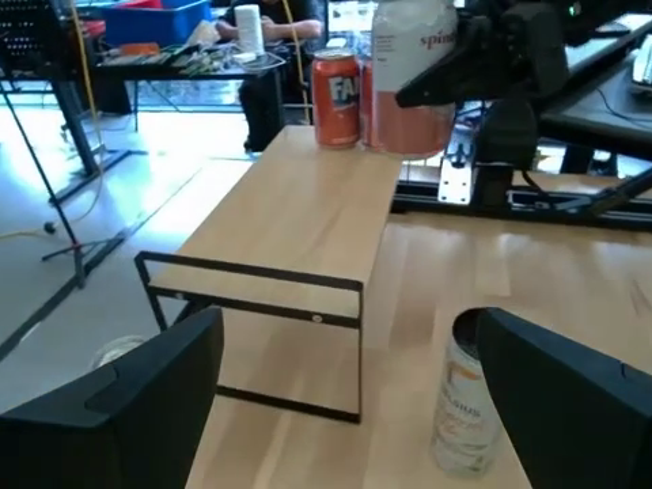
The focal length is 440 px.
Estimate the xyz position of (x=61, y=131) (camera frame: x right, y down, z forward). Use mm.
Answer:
(-2134, -915, 3429)

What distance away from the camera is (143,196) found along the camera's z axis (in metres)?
2.629

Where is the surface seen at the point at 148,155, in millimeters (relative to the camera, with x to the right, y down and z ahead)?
(-1290, -645, 3128)

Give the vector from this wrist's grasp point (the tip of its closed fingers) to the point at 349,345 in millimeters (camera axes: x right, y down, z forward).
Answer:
(22, 99, 408)

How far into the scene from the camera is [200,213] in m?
2.423

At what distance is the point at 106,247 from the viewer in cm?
217.9

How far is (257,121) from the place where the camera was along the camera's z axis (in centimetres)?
261.1

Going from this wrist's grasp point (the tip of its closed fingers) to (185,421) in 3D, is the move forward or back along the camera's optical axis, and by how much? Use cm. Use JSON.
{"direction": "back", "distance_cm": 2.8}

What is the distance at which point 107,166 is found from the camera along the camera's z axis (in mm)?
3009

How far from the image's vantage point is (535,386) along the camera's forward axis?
0.083 m

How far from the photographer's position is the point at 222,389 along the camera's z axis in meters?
0.472

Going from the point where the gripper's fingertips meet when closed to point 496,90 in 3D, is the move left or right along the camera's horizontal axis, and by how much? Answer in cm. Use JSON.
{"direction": "right", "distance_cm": 11.8}

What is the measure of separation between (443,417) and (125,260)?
2052 mm

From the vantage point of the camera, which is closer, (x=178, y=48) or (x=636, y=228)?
(x=636, y=228)

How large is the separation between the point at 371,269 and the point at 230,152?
2.863m

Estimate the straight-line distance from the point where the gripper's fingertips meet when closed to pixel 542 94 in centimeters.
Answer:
25.8

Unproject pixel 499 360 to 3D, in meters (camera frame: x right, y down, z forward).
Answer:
(0.037, 0.025, 0.095)

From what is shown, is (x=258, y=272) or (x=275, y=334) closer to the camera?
(x=258, y=272)

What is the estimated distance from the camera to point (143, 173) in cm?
290.1

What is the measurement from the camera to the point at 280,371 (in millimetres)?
491

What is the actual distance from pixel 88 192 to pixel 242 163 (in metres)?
0.992

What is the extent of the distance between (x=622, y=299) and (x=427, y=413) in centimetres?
31.0

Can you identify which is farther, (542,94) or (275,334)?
(275,334)

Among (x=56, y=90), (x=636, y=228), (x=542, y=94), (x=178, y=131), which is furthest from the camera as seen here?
(x=178, y=131)

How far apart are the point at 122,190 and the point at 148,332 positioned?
1.355 m

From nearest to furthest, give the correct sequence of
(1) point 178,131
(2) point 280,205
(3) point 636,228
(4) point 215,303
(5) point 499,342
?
(5) point 499,342 < (4) point 215,303 < (2) point 280,205 < (3) point 636,228 < (1) point 178,131

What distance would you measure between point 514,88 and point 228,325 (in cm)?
40.7
